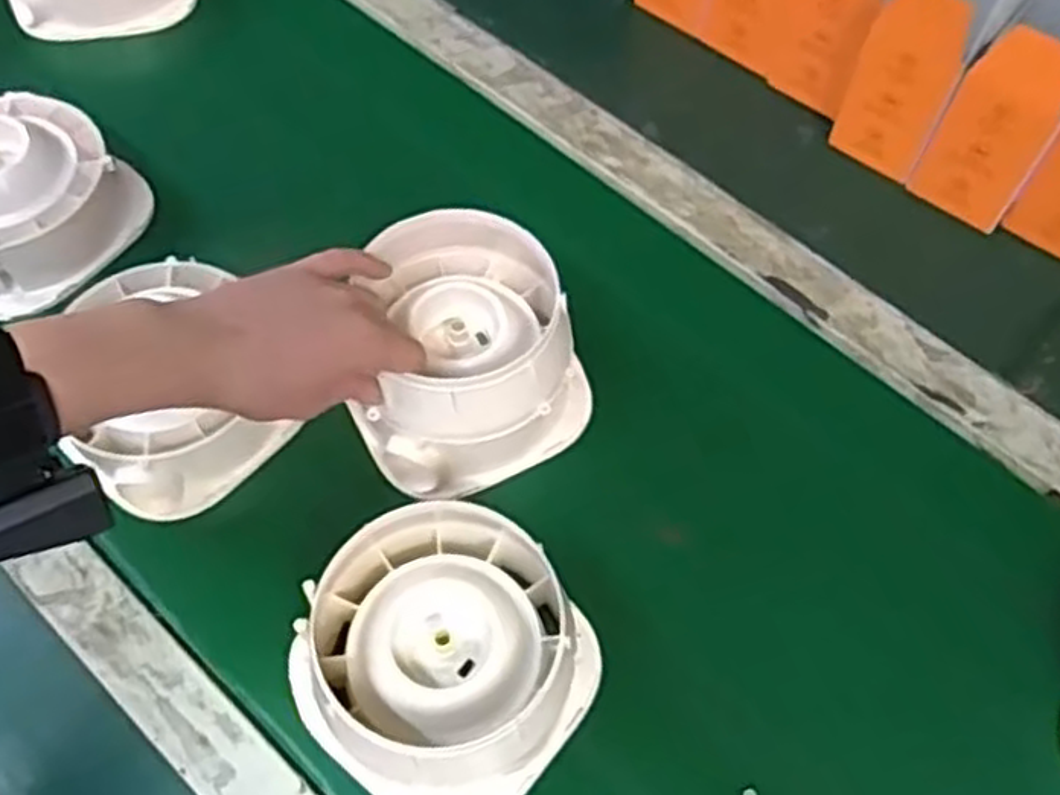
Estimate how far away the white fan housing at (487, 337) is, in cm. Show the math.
Edge pixels: (464, 208), (464, 497)
Real size ≈ 16.6 cm
Size in pixels = 497 - 208 = 289 px
Focal length ≈ 980 px
Distance from the camera = focal length · real size / size in pixels = 980 · 16.6 / 289 = 56.3 cm
